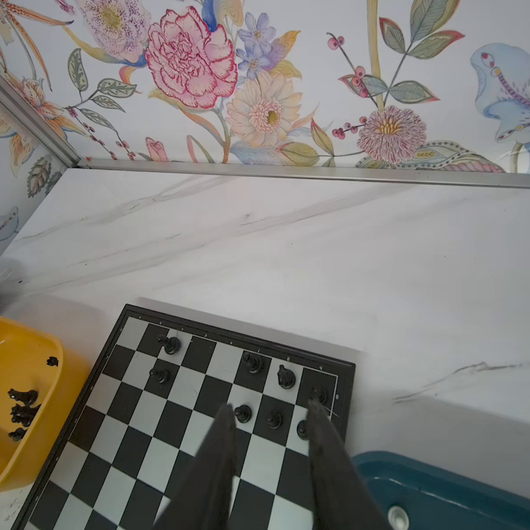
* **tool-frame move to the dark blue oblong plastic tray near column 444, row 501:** Right: 14.8 centimeters, then down: 19.5 centimeters, then forward: 6.8 centimeters.
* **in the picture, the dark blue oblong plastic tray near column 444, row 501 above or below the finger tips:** Below.
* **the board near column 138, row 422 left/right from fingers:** Left: 14.0 centimeters.
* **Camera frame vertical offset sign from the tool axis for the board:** Down.
